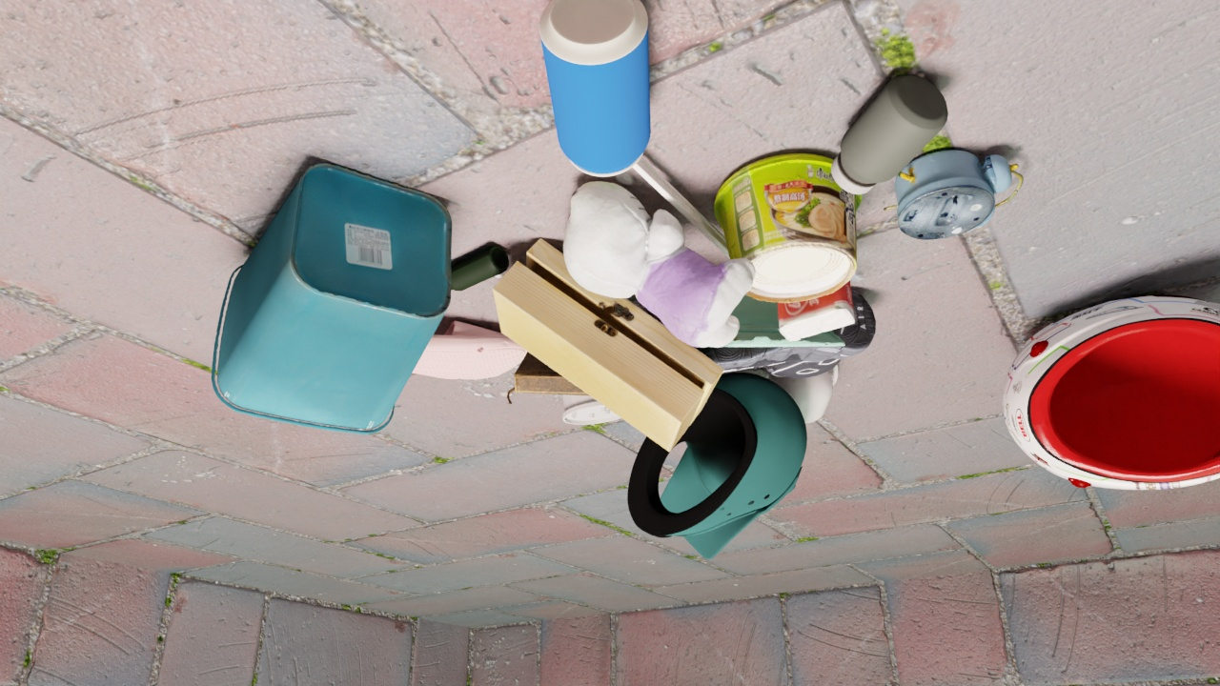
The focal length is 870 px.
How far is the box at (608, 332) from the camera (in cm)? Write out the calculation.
Endpoints: (504, 272), (699, 414)
True size: about 26.8 cm
Size in pixels = sqrt((699 - 504)^2 + (414 - 272)^2) = 241 px
Distance from the camera = focal length * true size / size in pixels = 870 * 26.8 / 241 = 96.7 cm
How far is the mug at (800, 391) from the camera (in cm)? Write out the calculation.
Endpoints: (771, 379), (837, 379)
True size: about 9.4 cm
Size in pixels = 837 - 771 = 66 px
Distance from the camera = focal length * true size / size in pixels = 870 * 9.4 / 66 = 123.9 cm
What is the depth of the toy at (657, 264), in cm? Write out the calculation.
Endpoints: (565, 229), (738, 321)
True size: about 19.5 cm
Size in pixels = sqrt((738 - 565)^2 + (321 - 229)^2) = 196 px
Distance from the camera = focal length * true size / size in pixels = 870 * 19.5 / 196 = 86.6 cm
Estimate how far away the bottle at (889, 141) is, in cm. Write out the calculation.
Endpoints: (934, 83), (840, 188)
True size: about 12.3 cm
Size in pixels = sqrt((934 - 840)^2 + (188 - 83)^2) = 141 px
Distance from the camera = focal length * true size / size in pixels = 870 * 12.3 / 141 = 75.9 cm
